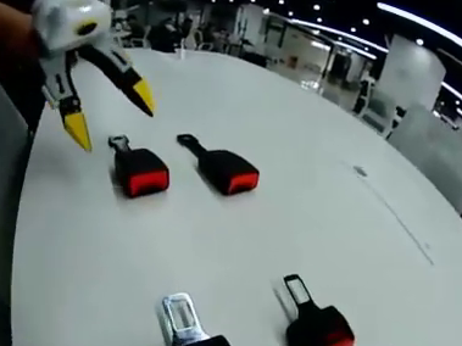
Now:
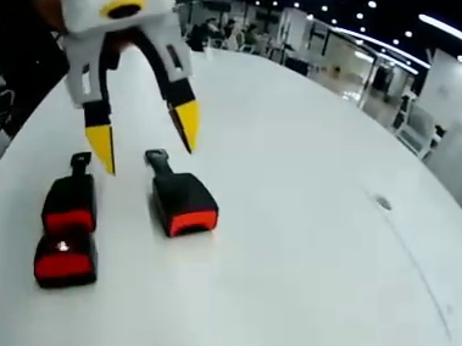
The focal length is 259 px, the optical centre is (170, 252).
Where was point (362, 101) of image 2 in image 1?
[321, 89]
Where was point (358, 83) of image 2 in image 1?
[316, 72]
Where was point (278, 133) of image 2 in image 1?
[266, 121]
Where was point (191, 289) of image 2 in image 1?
[251, 228]
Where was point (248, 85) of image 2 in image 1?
[226, 82]
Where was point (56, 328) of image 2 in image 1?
[160, 266]
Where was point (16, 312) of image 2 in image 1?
[114, 261]
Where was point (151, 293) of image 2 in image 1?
[225, 232]
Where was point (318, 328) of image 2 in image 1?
[338, 250]
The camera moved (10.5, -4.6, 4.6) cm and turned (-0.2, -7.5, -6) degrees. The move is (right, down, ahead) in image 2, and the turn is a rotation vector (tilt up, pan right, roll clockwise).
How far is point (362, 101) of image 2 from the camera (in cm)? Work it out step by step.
Match in image 1: (321, 89)
Lens distortion: too large to triangulate
Depth ≈ 302.1 cm
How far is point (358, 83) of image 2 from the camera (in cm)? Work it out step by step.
Match in image 1: (316, 72)
Lens distortion: too large to triangulate
Depth ≈ 300.7 cm
